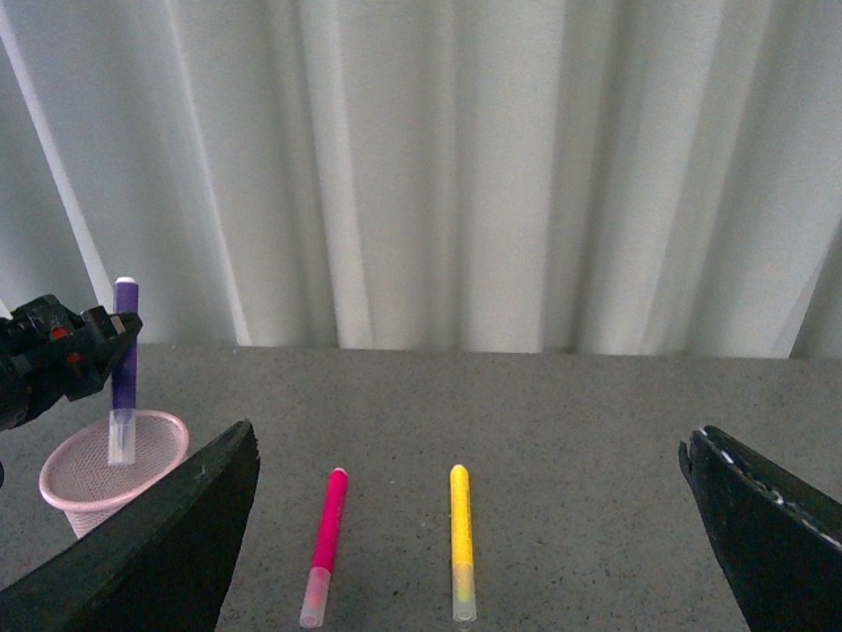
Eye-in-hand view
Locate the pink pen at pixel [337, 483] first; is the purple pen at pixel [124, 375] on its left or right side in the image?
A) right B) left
B
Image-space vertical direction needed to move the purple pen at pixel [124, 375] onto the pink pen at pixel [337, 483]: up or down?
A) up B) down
B
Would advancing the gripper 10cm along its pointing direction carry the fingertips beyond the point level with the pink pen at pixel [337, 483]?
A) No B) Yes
A
